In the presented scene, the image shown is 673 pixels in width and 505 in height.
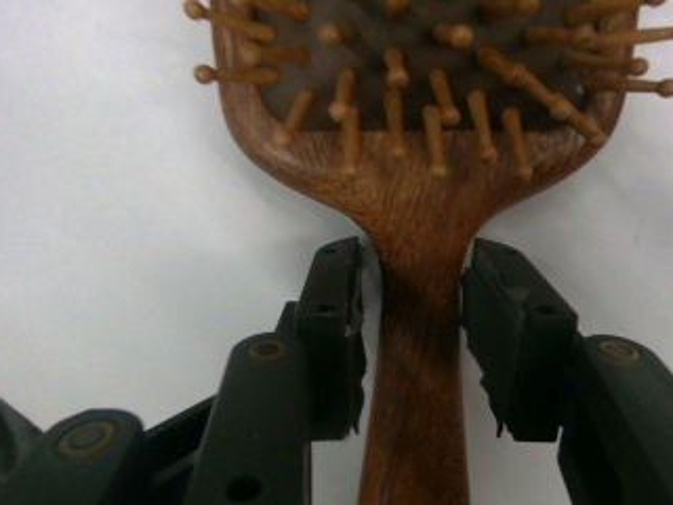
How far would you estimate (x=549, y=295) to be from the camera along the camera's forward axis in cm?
6.9

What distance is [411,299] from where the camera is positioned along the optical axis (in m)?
0.083

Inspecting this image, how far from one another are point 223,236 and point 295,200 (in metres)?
0.019

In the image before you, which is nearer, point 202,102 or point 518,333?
point 518,333

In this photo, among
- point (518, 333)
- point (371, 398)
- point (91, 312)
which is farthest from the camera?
point (91, 312)

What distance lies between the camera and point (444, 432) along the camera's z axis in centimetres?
8.8

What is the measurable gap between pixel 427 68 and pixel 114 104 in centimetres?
7.3

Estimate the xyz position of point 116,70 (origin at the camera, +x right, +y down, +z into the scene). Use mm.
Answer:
(-48, -40, 103)

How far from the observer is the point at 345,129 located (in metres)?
0.070

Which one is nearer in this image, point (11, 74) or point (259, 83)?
point (259, 83)

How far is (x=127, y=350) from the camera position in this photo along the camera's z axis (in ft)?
0.381

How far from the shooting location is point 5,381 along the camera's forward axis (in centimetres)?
11.9

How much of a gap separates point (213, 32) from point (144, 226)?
0.052 m

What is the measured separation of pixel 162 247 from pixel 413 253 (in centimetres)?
6.2

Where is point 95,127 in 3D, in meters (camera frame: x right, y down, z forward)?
(-0.053, -0.028, 0.105)

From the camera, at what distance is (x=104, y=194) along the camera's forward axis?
0.108 metres

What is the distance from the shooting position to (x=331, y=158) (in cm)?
7.7

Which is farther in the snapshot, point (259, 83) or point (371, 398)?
point (371, 398)

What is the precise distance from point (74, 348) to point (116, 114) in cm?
5.8

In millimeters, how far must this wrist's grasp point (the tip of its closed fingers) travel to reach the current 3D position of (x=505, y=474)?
62

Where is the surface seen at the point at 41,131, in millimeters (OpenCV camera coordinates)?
(-65, -27, 106)

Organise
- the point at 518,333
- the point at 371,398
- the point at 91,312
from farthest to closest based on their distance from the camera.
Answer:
the point at 91,312, the point at 371,398, the point at 518,333

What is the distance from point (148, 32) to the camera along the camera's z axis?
10.1cm

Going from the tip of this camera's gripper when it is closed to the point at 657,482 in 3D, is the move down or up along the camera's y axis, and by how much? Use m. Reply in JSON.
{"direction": "down", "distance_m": 0.017}

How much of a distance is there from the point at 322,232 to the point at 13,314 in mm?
77

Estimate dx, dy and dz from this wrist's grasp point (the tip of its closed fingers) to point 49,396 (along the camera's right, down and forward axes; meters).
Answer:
(-0.089, 0.030, 0.008)

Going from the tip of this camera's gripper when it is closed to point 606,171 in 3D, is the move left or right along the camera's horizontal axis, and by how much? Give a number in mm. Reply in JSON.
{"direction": "right", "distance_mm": 47}
